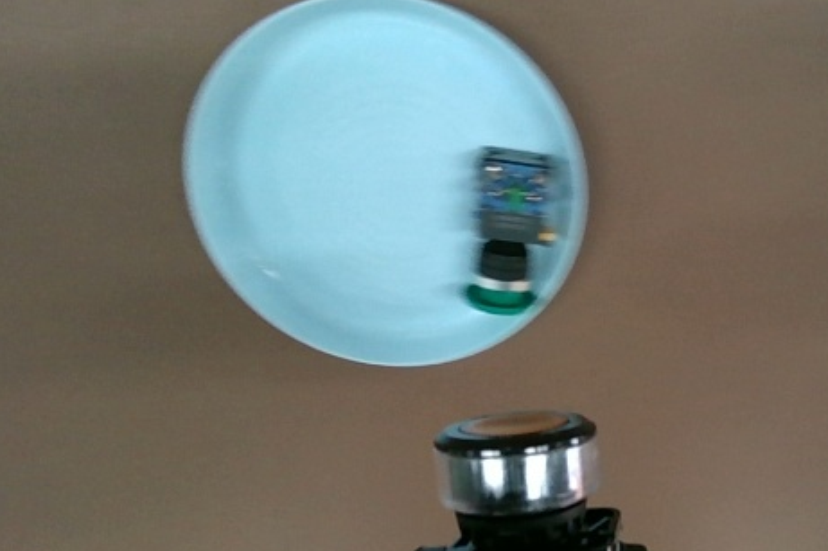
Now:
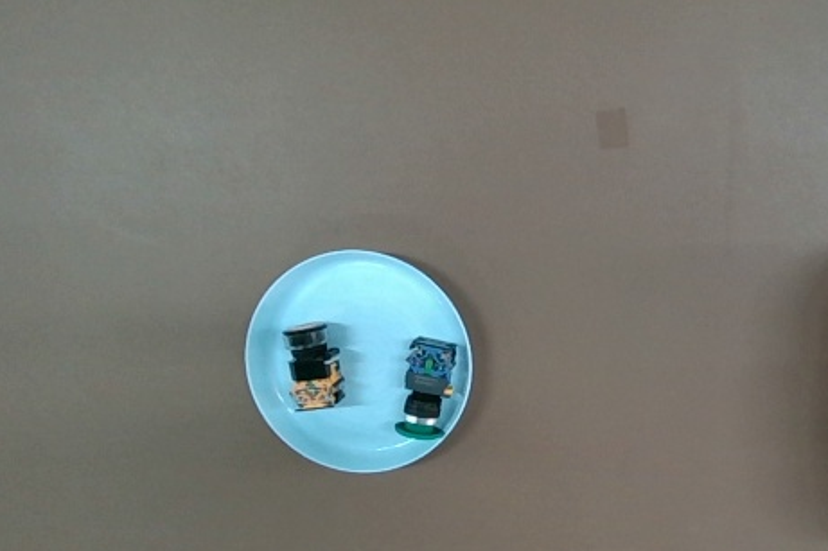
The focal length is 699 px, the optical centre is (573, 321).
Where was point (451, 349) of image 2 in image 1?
[546, 165]
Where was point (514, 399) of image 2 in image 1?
[640, 234]
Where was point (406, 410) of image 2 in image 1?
[481, 269]
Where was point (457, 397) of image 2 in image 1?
[559, 242]
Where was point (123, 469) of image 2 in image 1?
[25, 390]
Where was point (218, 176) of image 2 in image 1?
out of view
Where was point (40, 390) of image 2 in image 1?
out of view
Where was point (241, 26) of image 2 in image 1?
out of view
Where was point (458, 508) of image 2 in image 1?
[557, 394]
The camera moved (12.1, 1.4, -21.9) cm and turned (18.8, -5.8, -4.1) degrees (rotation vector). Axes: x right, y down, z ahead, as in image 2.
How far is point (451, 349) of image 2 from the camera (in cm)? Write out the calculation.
Same point in image 1: (546, 165)
Lens distortion: small
Without the rotation = (546, 165) rotated by (-18.8, 5.8, 4.1) degrees = (620, 398)
Parallax in x = 620 - 451 = 169 px
Pixels from centre = 620 - 573 = 47 px
Depth = (focal length × move right - pixels from centre × move ahead) / parallax = (699 × 12.1 - 47 × (-21.9)) / 169 = (8457.9 - (-1029.3)) / 169 = 9487.2 / 169 = 56.1 cm
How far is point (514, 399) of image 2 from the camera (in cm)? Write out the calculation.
Same point in image 1: (640, 234)
Lens distortion: small
Without the rotation = (640, 234) rotated by (-18.8, 5.8, 4.1) degrees = (712, 474)
Parallax in x = 712 - 514 = 198 px
Pixels from centre = 712 - 573 = 139 px
Depth = (focal length × move right - pixels from centre × move ahead) / parallax = (699 × 12.1 - 139 × (-21.9)) / 198 = (8457.9 - (-3044.1)) / 198 = 11502 / 198 = 58.1 cm
